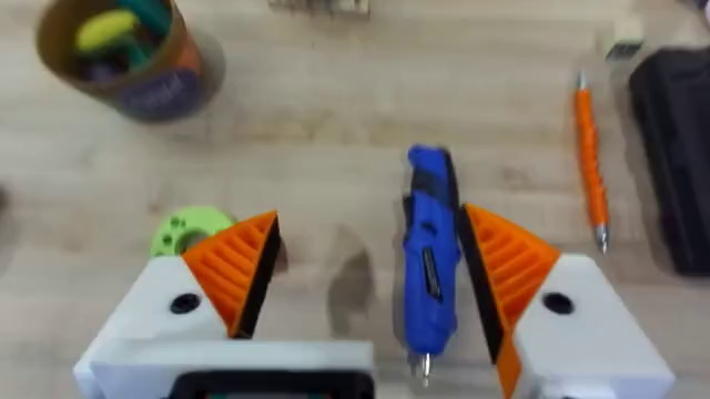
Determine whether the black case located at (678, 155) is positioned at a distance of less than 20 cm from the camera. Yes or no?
No.
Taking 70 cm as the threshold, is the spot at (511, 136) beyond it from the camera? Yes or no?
No.
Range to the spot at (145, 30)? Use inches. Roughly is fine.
16 in.
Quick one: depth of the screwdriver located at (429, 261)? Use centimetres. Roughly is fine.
36 cm.
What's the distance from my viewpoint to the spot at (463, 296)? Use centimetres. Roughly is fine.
40 cm.
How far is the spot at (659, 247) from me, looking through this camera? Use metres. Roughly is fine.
0.40 m.
